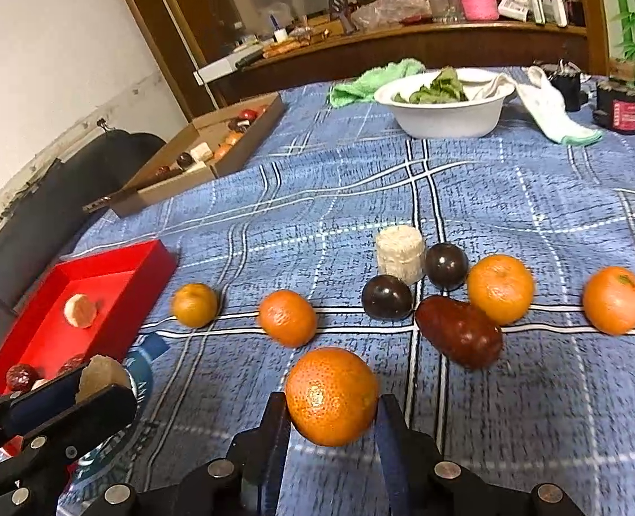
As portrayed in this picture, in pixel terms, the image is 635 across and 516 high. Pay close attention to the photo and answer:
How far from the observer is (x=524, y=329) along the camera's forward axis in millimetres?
153

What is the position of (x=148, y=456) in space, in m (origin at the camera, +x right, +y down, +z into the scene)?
(-0.103, 0.113, 0.164)

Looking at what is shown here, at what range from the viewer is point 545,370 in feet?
0.432

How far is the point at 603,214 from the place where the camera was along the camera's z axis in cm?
17.1

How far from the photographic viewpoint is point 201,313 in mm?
227

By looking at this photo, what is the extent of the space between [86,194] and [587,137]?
54.88 inches

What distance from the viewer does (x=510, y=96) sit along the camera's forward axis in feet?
0.963

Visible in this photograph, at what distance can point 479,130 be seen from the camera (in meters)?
0.304

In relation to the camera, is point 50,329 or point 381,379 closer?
point 381,379

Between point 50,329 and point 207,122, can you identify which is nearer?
point 50,329

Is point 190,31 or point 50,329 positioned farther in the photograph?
point 190,31

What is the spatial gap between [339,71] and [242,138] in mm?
526

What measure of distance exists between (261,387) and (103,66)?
170.5 cm

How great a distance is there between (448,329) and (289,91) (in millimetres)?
653

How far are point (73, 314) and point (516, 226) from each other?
394 millimetres

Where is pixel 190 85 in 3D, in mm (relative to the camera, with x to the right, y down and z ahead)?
(-553, -782, 1332)

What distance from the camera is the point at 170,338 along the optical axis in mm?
240

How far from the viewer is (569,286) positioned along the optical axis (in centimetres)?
15.8

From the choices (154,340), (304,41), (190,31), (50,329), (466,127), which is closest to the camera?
(154,340)

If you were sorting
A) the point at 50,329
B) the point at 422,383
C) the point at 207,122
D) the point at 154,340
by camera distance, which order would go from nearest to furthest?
the point at 422,383
the point at 154,340
the point at 50,329
the point at 207,122

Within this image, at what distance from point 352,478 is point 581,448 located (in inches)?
4.09

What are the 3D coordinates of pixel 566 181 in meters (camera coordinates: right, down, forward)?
(0.170, -0.060, 0.193)

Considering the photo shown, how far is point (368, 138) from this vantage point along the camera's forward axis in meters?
0.395
